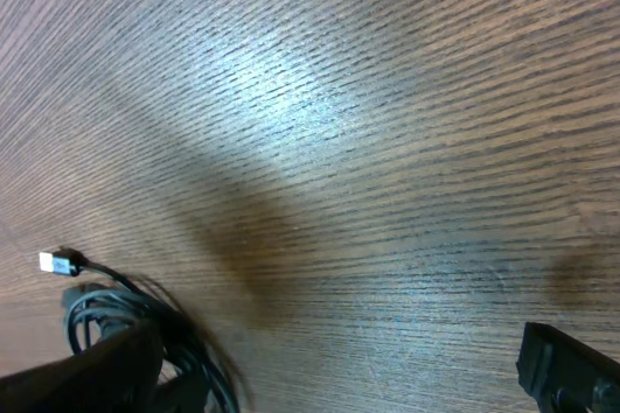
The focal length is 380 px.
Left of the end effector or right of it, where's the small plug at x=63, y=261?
left
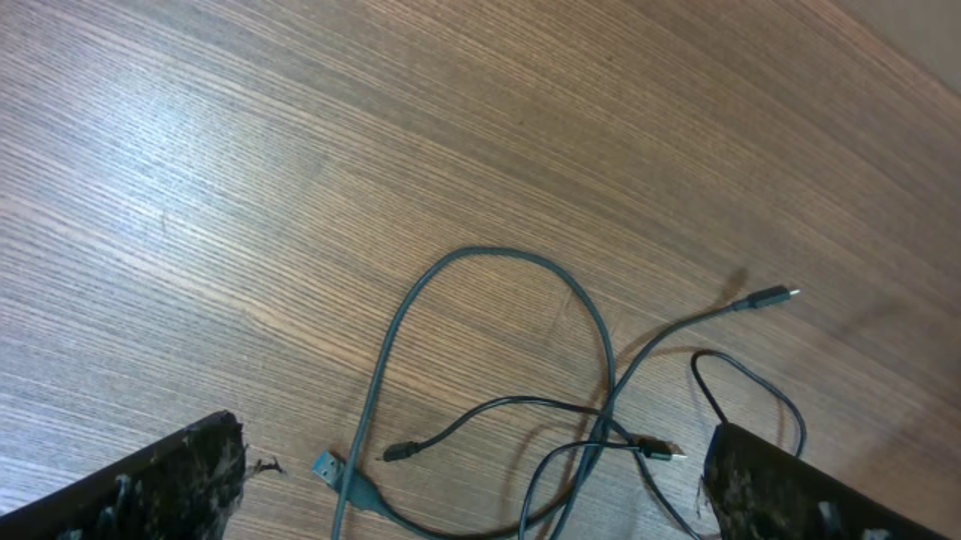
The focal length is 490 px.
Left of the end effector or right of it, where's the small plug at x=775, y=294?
right
